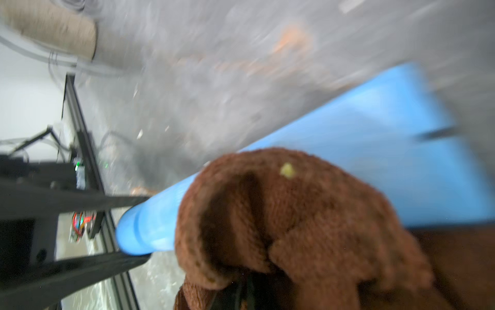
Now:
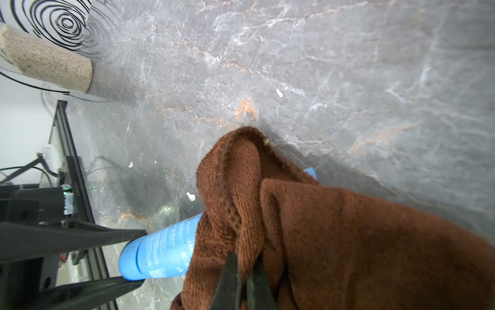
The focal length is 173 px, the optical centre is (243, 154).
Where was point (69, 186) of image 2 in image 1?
[80, 160]
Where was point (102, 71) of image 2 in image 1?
[106, 33]
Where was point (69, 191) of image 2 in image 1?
[80, 165]
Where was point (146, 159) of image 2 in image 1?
[157, 125]
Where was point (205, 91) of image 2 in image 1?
[231, 25]
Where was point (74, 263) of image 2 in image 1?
[90, 237]
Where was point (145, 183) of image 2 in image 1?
[156, 154]
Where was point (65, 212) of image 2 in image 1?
[77, 188]
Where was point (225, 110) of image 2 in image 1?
[260, 46]
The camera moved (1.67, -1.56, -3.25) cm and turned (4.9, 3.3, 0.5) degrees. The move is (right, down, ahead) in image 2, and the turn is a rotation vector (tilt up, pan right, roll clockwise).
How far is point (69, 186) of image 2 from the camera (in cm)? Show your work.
Same point in image 1: (80, 160)
Lens distortion: small
Corrected for the turn = (80, 160) rotated by (-4.9, -3.3, -0.5) degrees = (59, 177)
Shift in x = 59 − 69 = -10 px
Pixels from centre = 59 − 243 = -184 px
Depth = (focal length × move right − pixels from centre × move ahead) ÷ shift = (173 × 1.67 − (-184) × (-3.25)) ÷ (-10) = (288.91 − 598) ÷ (-10) = -309.09 ÷ (-10) = 30.9 cm
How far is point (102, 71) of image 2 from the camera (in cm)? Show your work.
Same point in image 1: (106, 33)
Lens distortion: small, but non-square pixels can throw off triangulation
Estimated depth ≈ 29.6 cm
